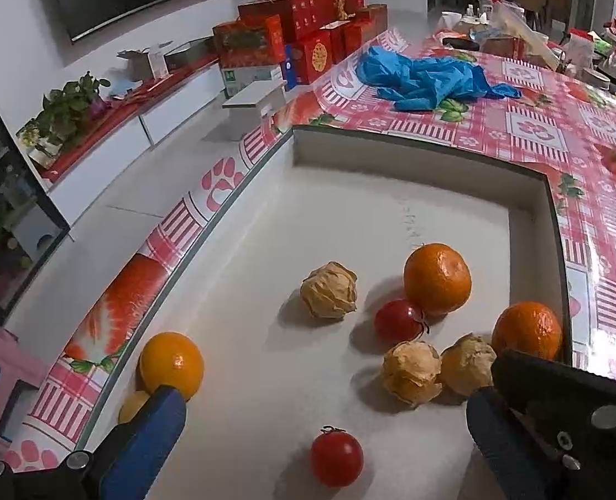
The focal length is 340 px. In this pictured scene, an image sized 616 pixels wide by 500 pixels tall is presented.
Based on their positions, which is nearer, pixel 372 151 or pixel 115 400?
pixel 115 400

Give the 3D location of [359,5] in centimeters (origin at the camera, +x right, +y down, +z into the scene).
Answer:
(40.2, -211.3, 235.4)

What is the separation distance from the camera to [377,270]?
20.8 cm

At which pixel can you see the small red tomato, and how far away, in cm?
(336, 458), 12.0 cm

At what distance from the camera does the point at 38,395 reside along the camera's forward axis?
13.9cm

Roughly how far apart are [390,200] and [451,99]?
9.38 inches

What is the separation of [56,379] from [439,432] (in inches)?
8.42

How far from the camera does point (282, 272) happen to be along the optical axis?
217 mm

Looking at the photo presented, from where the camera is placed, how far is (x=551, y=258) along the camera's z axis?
6.75 inches

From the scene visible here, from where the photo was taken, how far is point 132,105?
1346 mm

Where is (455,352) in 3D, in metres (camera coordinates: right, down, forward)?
(0.068, 0.046, 0.142)

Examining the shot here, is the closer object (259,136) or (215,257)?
(215,257)

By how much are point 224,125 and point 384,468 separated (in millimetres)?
1705

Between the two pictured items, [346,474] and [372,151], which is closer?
[346,474]

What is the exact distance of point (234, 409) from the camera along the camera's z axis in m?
0.160

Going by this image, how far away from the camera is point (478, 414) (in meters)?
0.087

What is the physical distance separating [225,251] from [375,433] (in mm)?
148

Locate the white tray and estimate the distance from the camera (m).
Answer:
(223, 266), 0.225 m

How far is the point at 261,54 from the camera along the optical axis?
1614 millimetres
